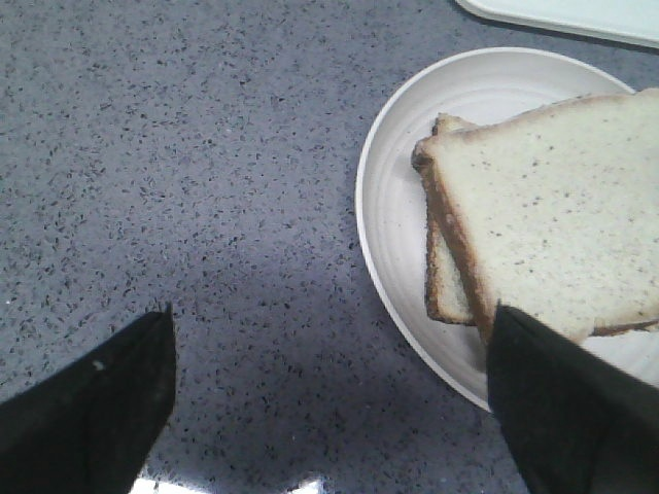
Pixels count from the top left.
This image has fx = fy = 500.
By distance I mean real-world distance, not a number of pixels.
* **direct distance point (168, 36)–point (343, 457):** 232 mm
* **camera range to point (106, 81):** 263 mm
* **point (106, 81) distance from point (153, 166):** 54 mm
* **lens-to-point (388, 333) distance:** 244 mm
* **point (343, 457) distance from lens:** 221 mm
